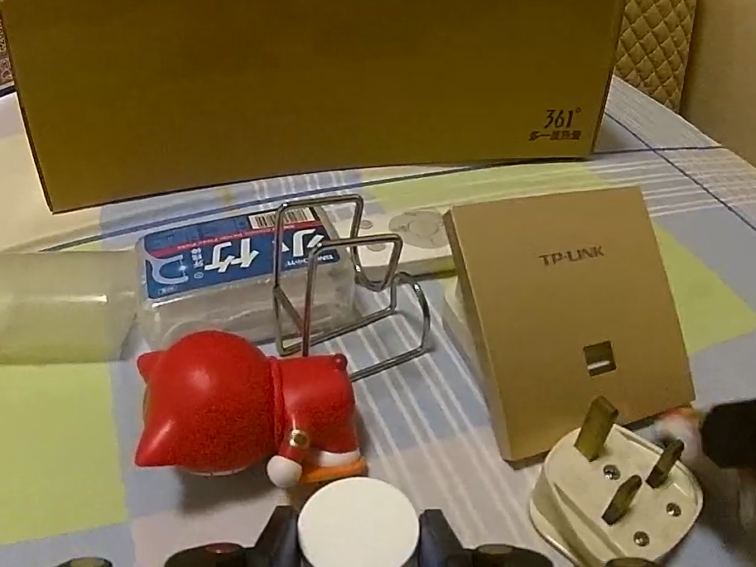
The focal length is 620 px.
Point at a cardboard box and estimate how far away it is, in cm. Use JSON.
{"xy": [176, 58], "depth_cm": 26.0}
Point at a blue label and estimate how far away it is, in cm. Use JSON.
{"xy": [232, 248], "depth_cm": 23.4}
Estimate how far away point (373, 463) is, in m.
0.203
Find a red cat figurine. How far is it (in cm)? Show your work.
Pixel: (222, 409)
Opposite edges: (146, 393), (355, 425)
Size in pixels = √((355 - 146)² + (425 - 393)²) = 211 px
True size ≈ 6.4 cm
Distance from the camera = focal length × true size / size in pixels = 620 × 6.4 / 211 = 18.8 cm
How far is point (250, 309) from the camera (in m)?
0.227
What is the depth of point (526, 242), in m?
0.205
